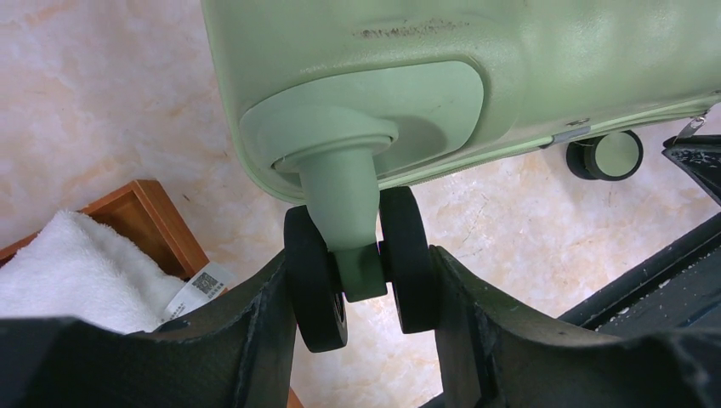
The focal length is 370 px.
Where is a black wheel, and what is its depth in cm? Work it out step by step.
Location: (316, 297)
Endpoints: (298, 207), (327, 350)
Size in pixels = √((327 − 298)² + (350 − 207)²) = 146 px
Actual size ≈ 4.7 cm
Depth = focal length × actual size ÷ size in pixels = 370 × 4.7 ÷ 146 = 11.9 cm
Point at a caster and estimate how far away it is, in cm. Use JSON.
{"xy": [604, 157], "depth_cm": 37.4}
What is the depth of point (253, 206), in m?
0.362
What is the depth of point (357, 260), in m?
0.117
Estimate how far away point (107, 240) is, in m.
0.295
